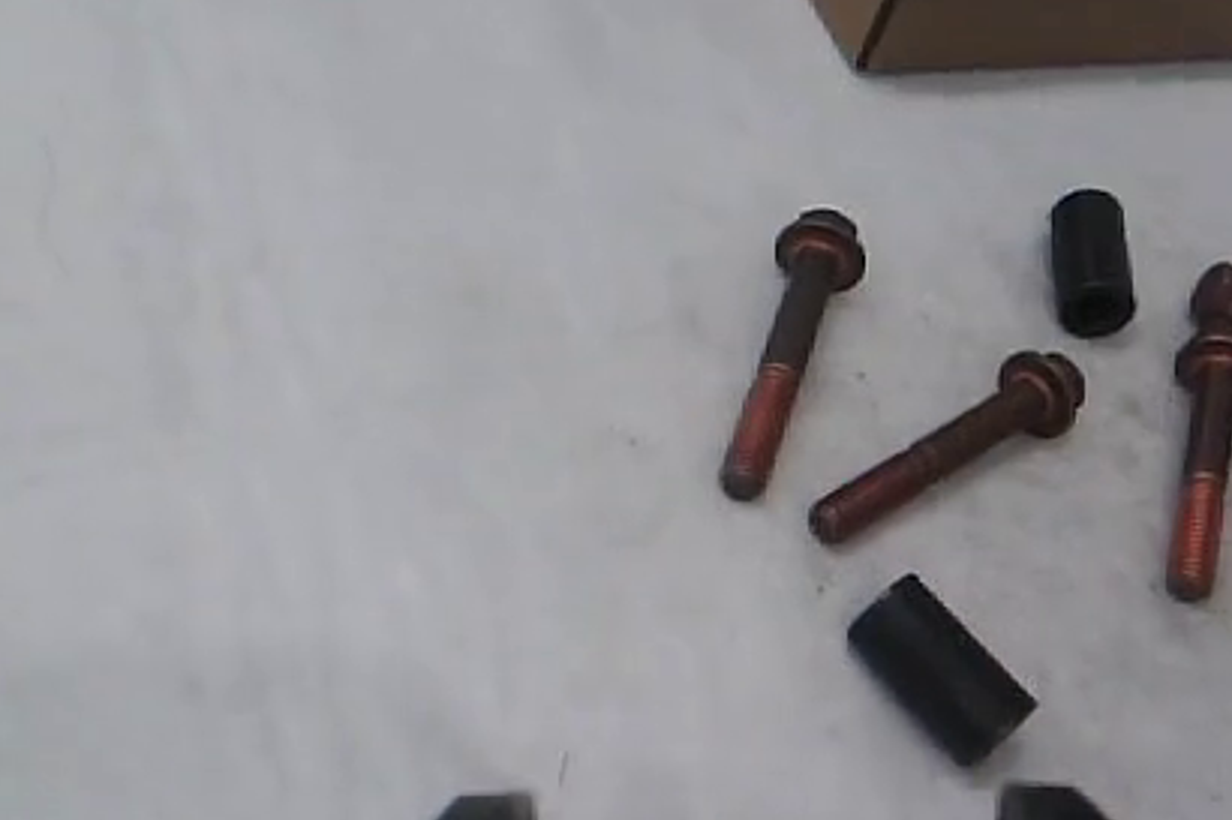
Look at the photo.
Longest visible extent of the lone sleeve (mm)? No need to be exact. Roughly 33 mm.
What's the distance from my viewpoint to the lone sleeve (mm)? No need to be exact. Roughly 262 mm.
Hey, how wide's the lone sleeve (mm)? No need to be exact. Roughly 17 mm.
